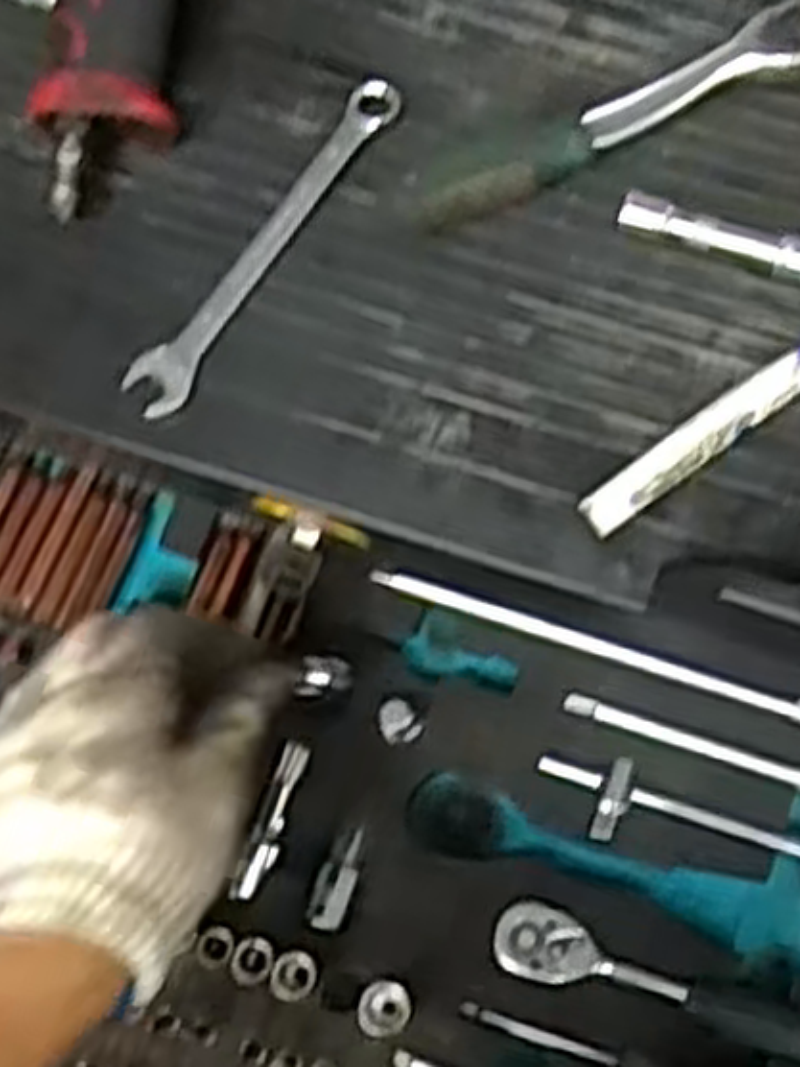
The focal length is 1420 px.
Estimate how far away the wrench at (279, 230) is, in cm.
57.2
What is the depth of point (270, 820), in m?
0.60
